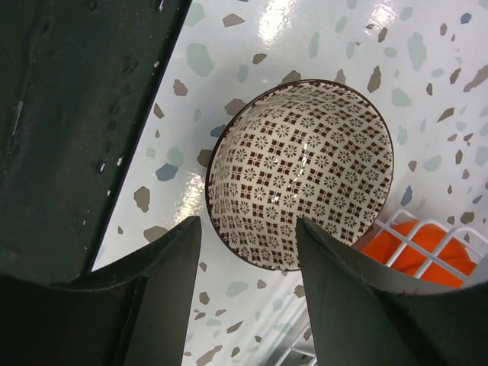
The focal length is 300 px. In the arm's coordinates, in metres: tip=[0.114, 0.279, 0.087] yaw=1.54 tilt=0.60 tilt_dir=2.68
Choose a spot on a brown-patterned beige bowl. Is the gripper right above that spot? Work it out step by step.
Brown-patterned beige bowl: pixel (306, 150)
Spot straight below the gripper: (227, 191)
Error right in the image ~ 0.063 m
Error up in the image ~ 0.019 m
Image right, in the arm's axes = (cos(yaw), sin(yaw)) = (cos(1.54), sin(1.54)) = (0.031, 1.000)
Image up, in the arm's axes = (-sin(yaw), cos(yaw)) = (-1.000, 0.031)
Move = error right * image right + error up * image up = 0.063 * (0.031, 1.000) + 0.019 * (-1.000, 0.031) = (-0.017, 0.064) m
Goal = tip + move = (0.114, 0.279) + (-0.017, 0.064) = (0.097, 0.343) m
Length of the move = sqrt((-0.017)**2 + 0.064**2) = 0.066 m
Lined up (within 0.02 m)? 0.066 >= 0.02, so no
